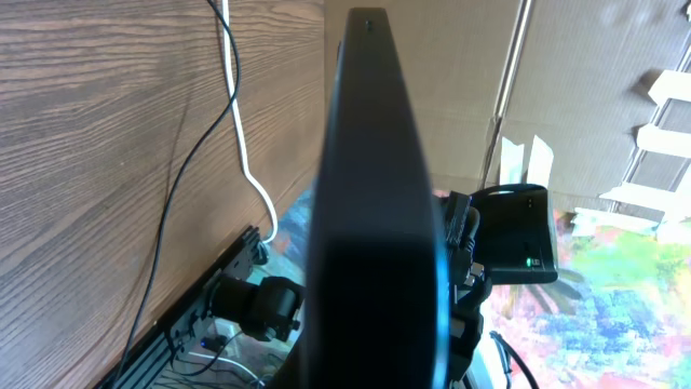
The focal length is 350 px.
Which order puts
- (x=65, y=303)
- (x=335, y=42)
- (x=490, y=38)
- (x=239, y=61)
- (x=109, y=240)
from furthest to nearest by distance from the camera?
1. (x=335, y=42)
2. (x=490, y=38)
3. (x=239, y=61)
4. (x=109, y=240)
5. (x=65, y=303)

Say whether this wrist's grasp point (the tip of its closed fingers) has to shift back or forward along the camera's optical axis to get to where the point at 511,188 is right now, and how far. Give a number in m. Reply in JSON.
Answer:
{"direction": "forward", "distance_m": 0.162}

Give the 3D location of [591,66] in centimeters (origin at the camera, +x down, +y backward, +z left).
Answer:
(-27.1, -73.0, -51.4)

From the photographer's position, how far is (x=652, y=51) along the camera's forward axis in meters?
0.69

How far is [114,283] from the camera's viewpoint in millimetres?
399

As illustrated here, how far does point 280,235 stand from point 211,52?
791 millimetres

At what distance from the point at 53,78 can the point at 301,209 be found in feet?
2.73

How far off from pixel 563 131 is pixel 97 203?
2.927ft

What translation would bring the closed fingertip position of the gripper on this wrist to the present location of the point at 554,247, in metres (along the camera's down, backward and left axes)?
(0.003, -0.146, -0.145)

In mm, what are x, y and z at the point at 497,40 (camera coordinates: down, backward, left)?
(-335, -756, -327)

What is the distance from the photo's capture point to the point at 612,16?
68.2 centimetres

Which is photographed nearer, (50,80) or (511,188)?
(511,188)

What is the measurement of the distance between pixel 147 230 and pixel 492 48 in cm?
75.3

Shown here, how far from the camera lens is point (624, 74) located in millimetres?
720

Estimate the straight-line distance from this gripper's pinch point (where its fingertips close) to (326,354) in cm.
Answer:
5.0

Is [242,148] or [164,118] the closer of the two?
[164,118]

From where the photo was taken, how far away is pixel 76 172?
33.4 cm

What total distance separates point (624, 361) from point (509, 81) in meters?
0.95

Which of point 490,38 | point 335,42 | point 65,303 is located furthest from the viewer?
point 335,42

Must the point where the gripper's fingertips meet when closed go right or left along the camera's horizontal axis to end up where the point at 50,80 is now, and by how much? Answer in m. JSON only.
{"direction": "left", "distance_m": 0.254}

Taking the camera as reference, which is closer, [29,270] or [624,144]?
[29,270]

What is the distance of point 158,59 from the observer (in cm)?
40.2

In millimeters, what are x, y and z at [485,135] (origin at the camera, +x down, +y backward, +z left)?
(-147, -860, -341)

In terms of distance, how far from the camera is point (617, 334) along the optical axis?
3.399 feet

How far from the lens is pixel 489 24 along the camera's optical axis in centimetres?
74.6

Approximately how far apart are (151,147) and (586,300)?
1163 millimetres

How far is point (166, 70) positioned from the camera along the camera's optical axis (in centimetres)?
41.6
